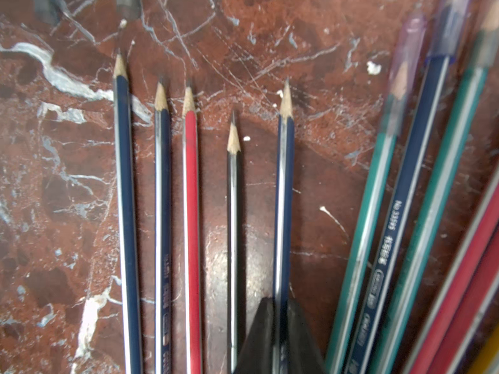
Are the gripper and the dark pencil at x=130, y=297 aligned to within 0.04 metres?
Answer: no
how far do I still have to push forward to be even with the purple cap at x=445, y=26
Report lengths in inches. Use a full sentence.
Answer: Projected onto the approach axis, the distance from the fingertips to the purple cap at x=445, y=26 comes to 1.5 inches.
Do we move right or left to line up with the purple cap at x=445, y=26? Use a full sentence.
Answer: Aligning the TCP with the purple cap at x=445, y=26 requires a shift to the right.
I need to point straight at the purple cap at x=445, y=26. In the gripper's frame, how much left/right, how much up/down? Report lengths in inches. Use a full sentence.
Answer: To line the gripper up with the purple cap at x=445, y=26 in its own frame, it should move 2.5 inches to the right and 4.0 inches up.
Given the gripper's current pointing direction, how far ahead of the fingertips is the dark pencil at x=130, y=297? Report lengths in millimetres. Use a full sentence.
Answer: The forward distance from the fingertips along the gripper's pointing direction to the dark pencil at x=130, y=297 is 12 millimetres.
